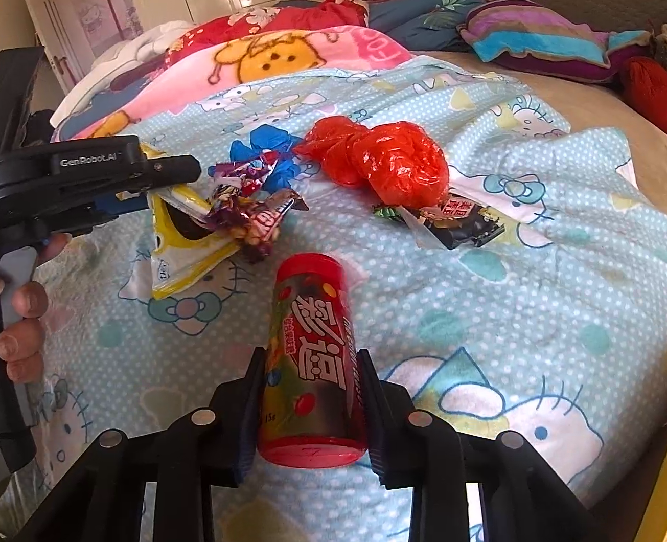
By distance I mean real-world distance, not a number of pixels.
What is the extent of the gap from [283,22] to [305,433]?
0.826 meters

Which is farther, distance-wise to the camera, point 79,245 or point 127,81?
point 127,81

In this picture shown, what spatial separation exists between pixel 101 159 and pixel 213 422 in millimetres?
116

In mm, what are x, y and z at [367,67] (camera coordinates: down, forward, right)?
(-342, 447, 63)

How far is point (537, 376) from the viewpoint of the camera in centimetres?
11.5

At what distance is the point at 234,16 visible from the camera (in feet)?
2.102

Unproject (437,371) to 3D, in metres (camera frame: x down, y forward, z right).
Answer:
(0.043, 0.124, 0.045)

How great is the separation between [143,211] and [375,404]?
0.268 metres

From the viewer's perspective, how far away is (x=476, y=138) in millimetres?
245

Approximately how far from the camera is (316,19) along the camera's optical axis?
0.589m

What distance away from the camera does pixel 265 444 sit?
0.267ft

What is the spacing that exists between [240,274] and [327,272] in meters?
0.069

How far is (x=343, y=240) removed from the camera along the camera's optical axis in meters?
0.184

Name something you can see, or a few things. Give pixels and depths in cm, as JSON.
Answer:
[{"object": "purple candy wrapper", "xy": [237, 196], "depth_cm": 17.9}, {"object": "black snack packet", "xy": [462, 222], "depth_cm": 15.4}, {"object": "red bag", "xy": [386, 160], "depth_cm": 15.2}, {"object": "red candy canister", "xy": [312, 355], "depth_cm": 10.0}]

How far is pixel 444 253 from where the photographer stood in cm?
16.8

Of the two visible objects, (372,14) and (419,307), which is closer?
(419,307)

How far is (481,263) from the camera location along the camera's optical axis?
160 millimetres

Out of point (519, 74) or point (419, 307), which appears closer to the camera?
point (419, 307)
